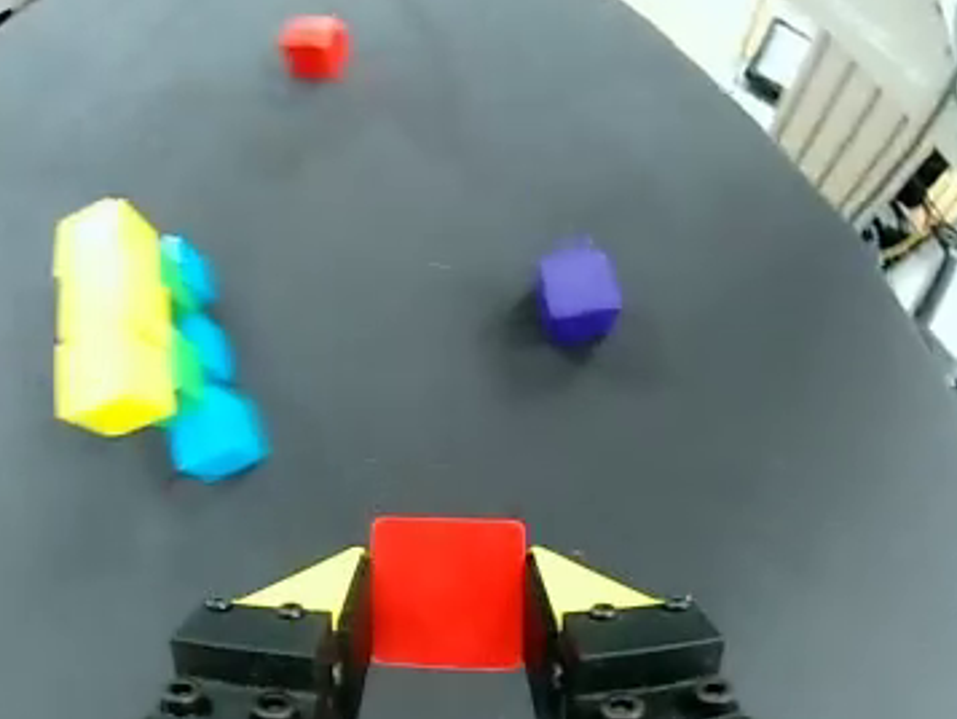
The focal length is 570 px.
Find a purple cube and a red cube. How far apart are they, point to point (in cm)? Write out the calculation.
Purple cube: at (575, 277), depth ≈ 23.2 cm
Red cube: at (314, 41), depth ≈ 30.7 cm
Gap across the image ≈ 20.8 cm
Depth gap = 30.7 - 23.2 = 7.5 cm
Total distance = √(gap across the image² + depth gap²) = √(20.8² + 7.5²) = 22.1 cm
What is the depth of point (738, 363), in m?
0.242
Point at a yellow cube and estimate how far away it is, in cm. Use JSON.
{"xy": [111, 382], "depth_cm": 17.2}
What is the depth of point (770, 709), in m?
0.182
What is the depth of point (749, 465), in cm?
22.5
